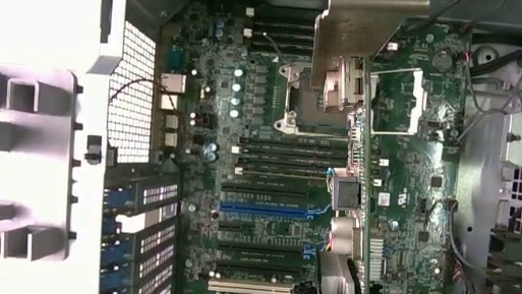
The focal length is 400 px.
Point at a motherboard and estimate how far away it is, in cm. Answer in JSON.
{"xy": [258, 147], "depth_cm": 41.0}
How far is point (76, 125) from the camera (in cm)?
43.0
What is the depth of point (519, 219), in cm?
40.5
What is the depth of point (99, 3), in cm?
27.3
